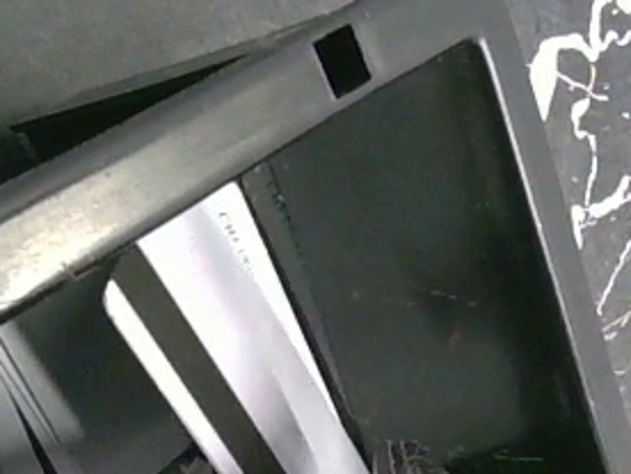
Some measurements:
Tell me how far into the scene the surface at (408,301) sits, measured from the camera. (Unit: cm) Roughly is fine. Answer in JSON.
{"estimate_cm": 16}
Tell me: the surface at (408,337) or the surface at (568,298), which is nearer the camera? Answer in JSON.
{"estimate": "surface at (568,298)"}
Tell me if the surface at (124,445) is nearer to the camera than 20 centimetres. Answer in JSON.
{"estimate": true}
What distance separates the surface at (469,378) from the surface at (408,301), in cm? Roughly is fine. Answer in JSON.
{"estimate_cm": 2}
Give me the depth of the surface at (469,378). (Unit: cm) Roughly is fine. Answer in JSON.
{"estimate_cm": 16}
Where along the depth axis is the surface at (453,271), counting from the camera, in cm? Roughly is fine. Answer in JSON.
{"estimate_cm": 15}
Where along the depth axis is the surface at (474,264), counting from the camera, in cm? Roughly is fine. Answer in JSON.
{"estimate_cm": 15}
